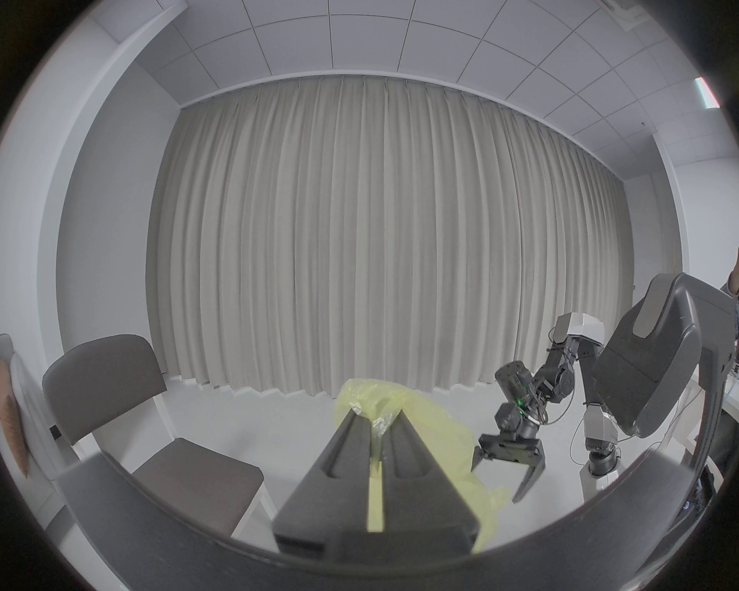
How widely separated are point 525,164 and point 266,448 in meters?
2.861

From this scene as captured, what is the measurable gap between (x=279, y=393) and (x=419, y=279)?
1.439 m

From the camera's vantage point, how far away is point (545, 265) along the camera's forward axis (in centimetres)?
136.5

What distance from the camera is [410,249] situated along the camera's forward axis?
4.452ft

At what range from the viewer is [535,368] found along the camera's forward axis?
1.443 metres

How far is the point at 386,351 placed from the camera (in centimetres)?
143.0

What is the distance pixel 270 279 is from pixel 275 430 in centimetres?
103.6

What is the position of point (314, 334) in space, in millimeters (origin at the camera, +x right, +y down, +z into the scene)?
(-405, 289, 1430)

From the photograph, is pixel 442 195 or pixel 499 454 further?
pixel 442 195

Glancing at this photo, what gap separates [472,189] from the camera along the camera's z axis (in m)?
1.287

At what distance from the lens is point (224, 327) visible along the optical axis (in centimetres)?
134.0

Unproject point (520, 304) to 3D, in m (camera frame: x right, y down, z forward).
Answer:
(1.258, 0.074, 1.405)

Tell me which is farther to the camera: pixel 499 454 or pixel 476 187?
pixel 476 187

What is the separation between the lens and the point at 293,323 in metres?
1.436

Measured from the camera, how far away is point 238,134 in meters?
1.250

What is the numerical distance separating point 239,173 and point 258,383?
5.612 ft

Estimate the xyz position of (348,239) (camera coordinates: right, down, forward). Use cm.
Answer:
(-14.6, -39.8, 136.5)

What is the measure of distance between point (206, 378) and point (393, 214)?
2074 millimetres

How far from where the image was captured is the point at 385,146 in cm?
126.8

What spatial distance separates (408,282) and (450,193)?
739 mm

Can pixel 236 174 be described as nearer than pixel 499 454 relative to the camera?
No
